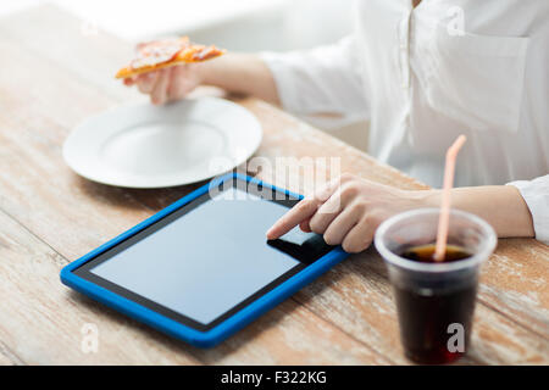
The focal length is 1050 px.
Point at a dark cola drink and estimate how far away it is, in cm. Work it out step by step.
Position in the image: (436, 311)
Endpoints: (432, 363), (433, 245)
Size in the image = √((433 − 432)² + (363 − 245)²) = 118 px
Actual size ≈ 10.3 cm
Depth = focal length × actual size ÷ size in the image = 1050 × 10.3 ÷ 118 = 91.7 cm
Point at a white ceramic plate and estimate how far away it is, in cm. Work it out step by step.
Position in the image: (164, 144)
Endpoints: (64, 154), (261, 132)
Size in the image = √((261 − 64)² + (154 − 132)²) = 198 px
Actual size ≈ 25.8 cm
Depth = focal length × actual size ÷ size in the image = 1050 × 25.8 ÷ 198 = 136.8 cm
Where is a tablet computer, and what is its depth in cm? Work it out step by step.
Position in the image: (205, 261)
Endpoints: (64, 283), (339, 246)
Size in the image = √((339 − 64)² + (283 − 246)²) = 277 px
Actual size ≈ 28.3 cm
Depth = focal length × actual size ÷ size in the image = 1050 × 28.3 ÷ 277 = 107.3 cm
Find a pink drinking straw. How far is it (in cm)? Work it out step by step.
Position in the image: (447, 198)
Endpoints: (438, 260), (458, 137)
Size in the image = √((458 − 438)² + (260 − 137)²) = 125 px
Actual size ≈ 10.6 cm
Depth = focal length × actual size ÷ size in the image = 1050 × 10.6 ÷ 125 = 89.0 cm
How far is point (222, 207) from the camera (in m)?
1.172
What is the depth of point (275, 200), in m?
1.175
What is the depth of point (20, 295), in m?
1.074
